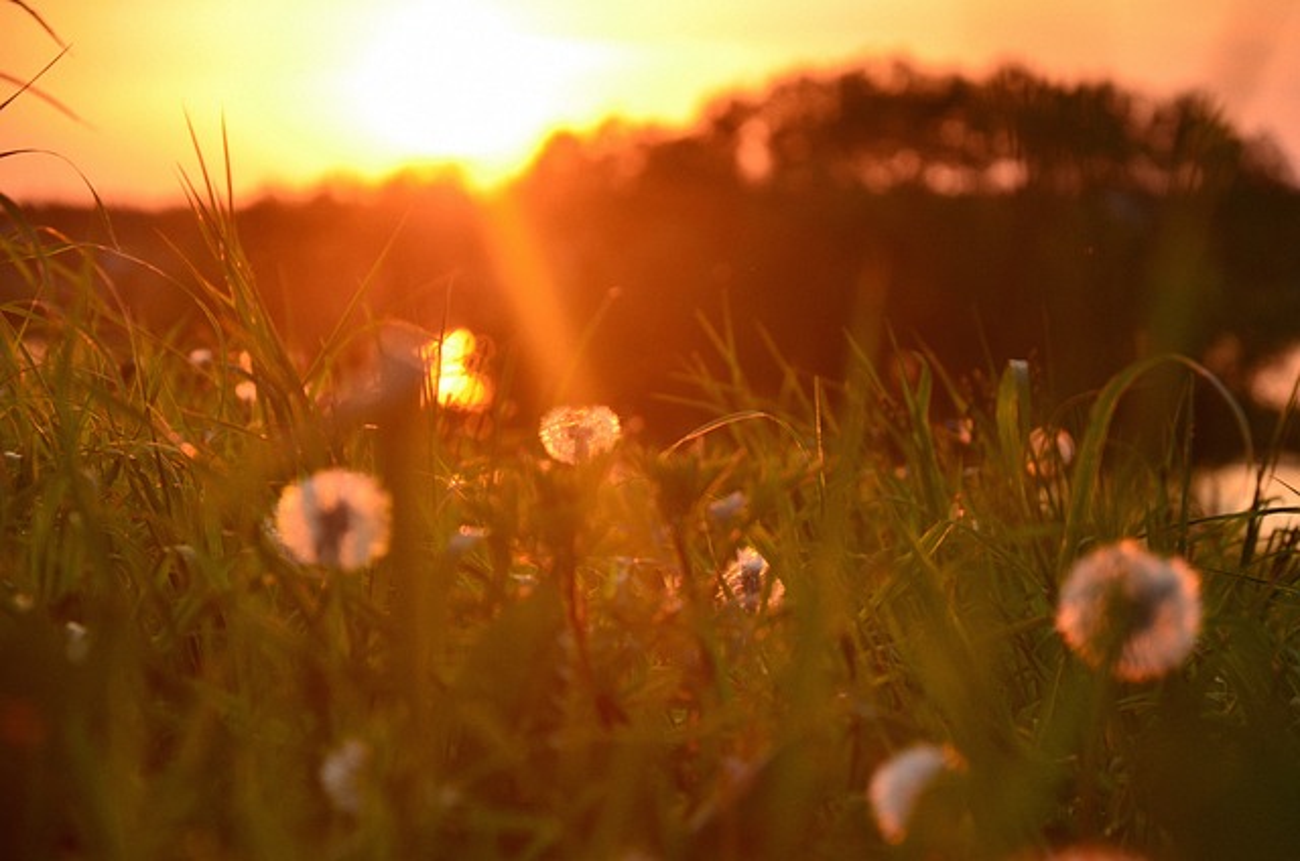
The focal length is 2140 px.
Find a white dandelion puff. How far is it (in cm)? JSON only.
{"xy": [1130, 610], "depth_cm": 67.2}
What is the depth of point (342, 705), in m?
0.72
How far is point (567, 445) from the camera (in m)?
0.83
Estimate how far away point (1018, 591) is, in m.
0.95
